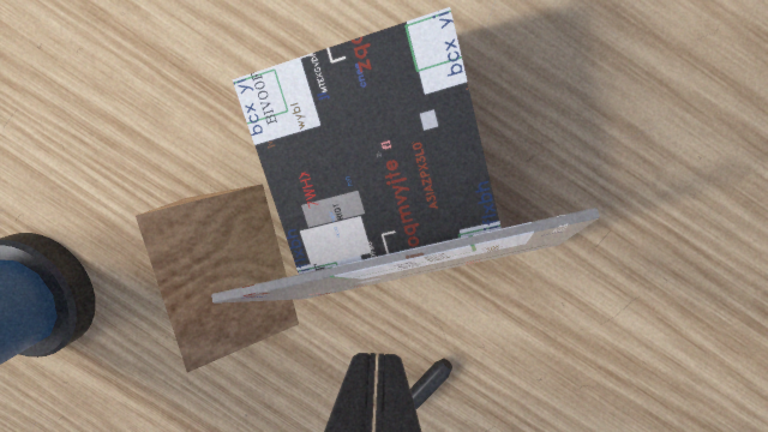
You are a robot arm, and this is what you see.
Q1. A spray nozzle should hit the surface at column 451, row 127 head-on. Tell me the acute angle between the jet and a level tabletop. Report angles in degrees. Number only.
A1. 90

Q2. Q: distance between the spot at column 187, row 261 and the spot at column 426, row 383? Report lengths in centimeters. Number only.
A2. 17

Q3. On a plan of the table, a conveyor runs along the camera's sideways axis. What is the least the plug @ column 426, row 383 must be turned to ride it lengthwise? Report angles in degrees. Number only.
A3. 53

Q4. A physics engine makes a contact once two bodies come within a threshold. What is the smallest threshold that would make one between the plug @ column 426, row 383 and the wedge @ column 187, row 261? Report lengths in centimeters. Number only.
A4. 9

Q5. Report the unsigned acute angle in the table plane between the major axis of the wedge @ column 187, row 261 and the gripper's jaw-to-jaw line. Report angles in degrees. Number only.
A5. 77

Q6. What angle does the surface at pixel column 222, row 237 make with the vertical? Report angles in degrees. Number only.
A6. 49

